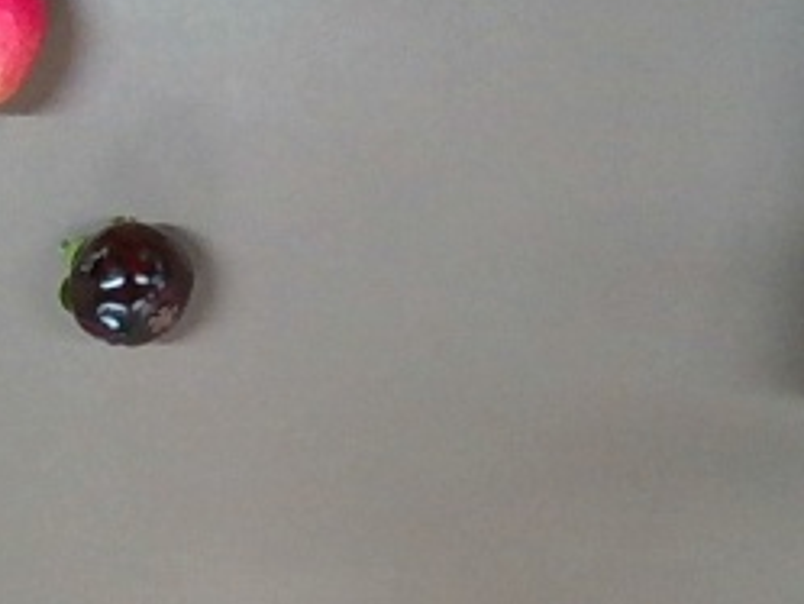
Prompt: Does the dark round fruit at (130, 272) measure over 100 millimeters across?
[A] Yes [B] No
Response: B

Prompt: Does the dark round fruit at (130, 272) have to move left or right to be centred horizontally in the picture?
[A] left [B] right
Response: B

